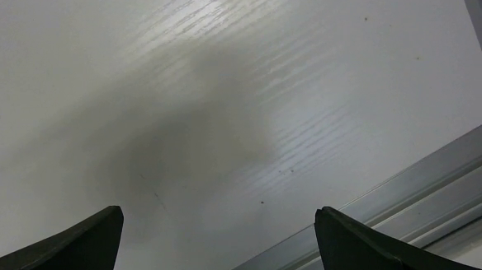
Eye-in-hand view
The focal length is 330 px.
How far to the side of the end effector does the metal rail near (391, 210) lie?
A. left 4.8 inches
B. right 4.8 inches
B.
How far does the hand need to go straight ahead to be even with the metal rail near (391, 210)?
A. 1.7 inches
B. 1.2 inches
A.
